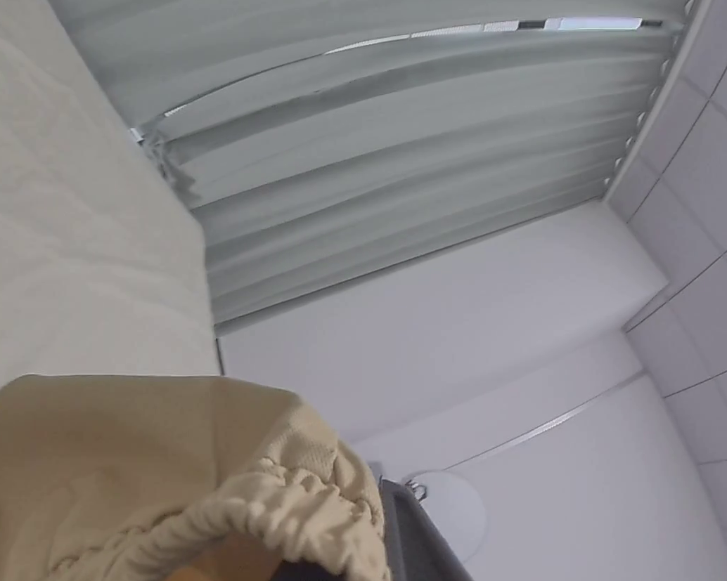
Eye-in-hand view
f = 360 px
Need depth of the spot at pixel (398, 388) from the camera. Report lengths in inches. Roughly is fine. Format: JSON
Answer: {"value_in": 80}
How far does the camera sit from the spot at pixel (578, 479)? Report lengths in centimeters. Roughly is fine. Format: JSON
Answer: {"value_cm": 214}
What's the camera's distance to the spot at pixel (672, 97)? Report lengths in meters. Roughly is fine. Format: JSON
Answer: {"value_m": 1.54}
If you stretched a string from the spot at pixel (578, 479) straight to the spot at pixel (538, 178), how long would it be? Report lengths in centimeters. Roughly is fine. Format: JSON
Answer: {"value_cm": 204}
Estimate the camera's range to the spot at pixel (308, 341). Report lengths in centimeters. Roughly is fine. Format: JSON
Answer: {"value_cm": 212}
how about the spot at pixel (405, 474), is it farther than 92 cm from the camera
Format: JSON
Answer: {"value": true}
